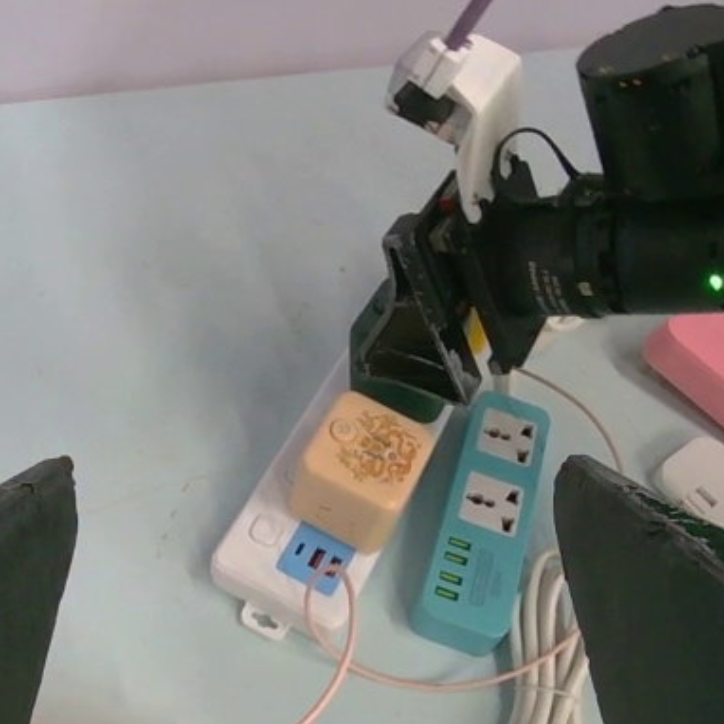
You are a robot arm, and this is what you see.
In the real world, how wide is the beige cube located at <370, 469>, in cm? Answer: Approx. 5.7 centimeters
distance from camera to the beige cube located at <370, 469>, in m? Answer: Approx. 0.406 meters
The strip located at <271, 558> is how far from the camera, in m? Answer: Approx. 0.432 meters
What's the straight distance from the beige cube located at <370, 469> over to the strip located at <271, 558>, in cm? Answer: Approx. 7.6 centimeters
